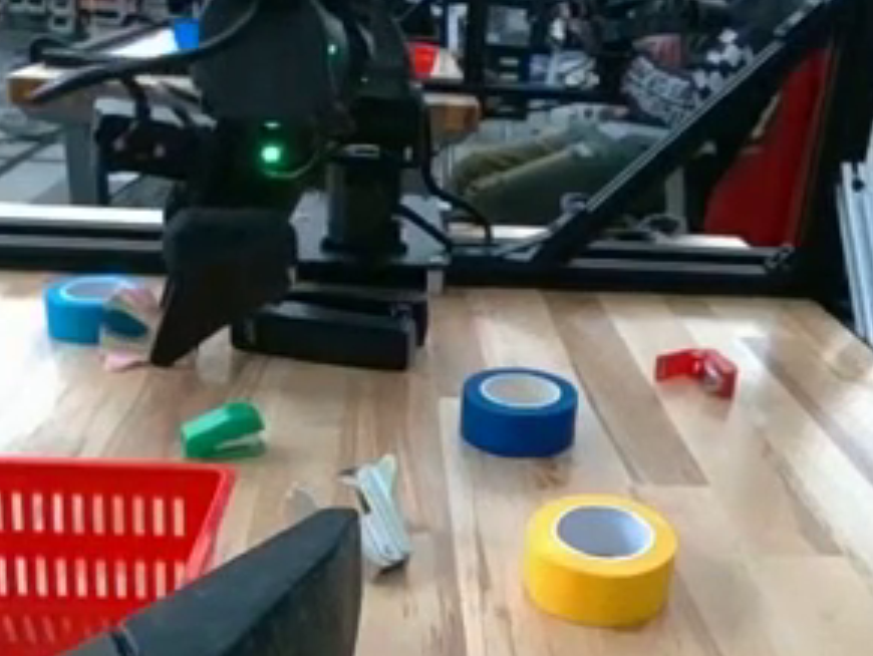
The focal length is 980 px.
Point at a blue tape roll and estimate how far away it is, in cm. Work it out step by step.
Location: (519, 401)
Edges: (462, 412), (576, 412)
Size in pixels = 576 − 462 = 114 px
Actual size ≈ 6.1 cm
Distance = focal length × actual size ÷ size in pixels = 980 × 6.1 ÷ 114 = 52.4 cm
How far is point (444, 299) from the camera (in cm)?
75.3
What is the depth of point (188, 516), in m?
0.358
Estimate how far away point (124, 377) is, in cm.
57.3
